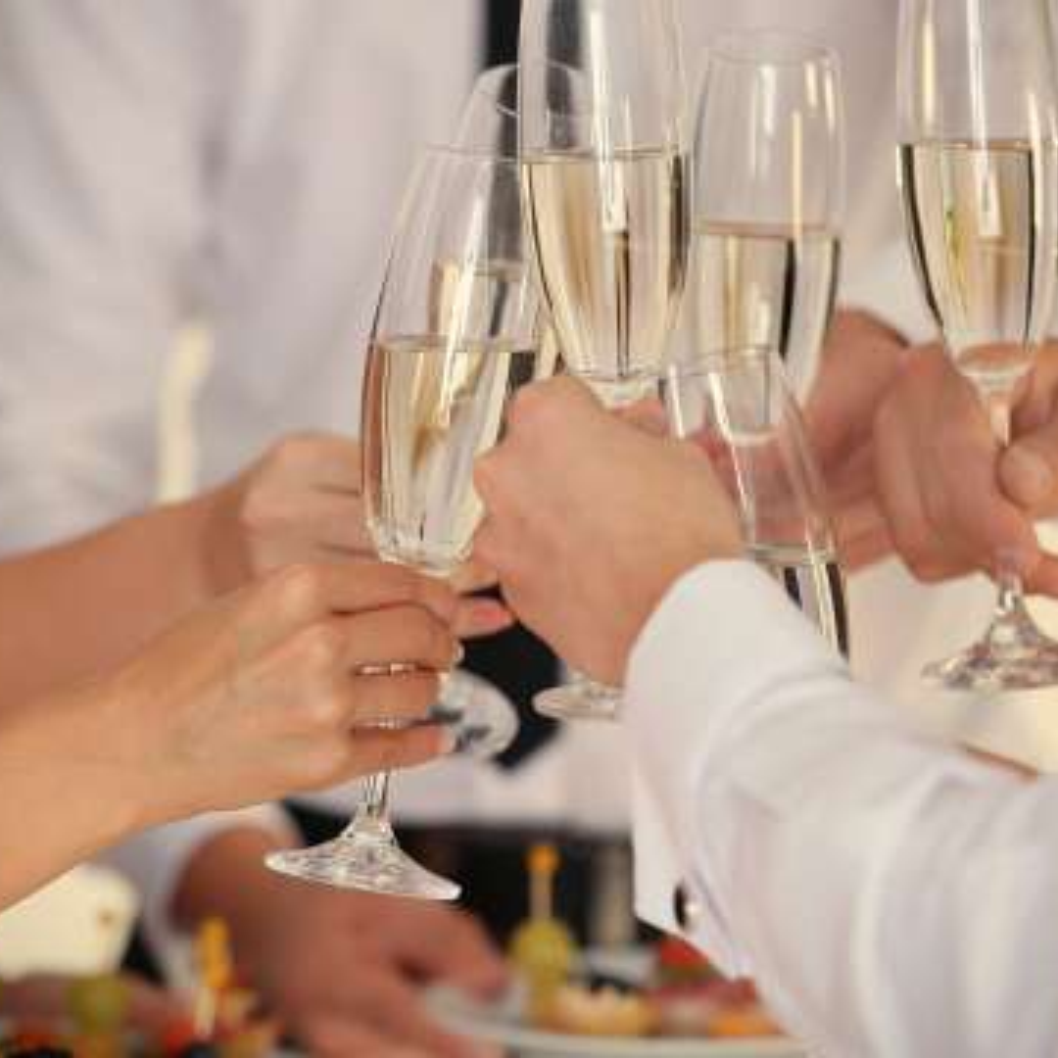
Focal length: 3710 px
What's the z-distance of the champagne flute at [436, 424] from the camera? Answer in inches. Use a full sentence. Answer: The picture puts the champagne flute at [436, 424] at a depth of 42.9 in.
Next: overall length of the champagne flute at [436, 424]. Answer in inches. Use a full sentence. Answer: Judging from the image, the champagne flute at [436, 424] is about 8.7 in long.
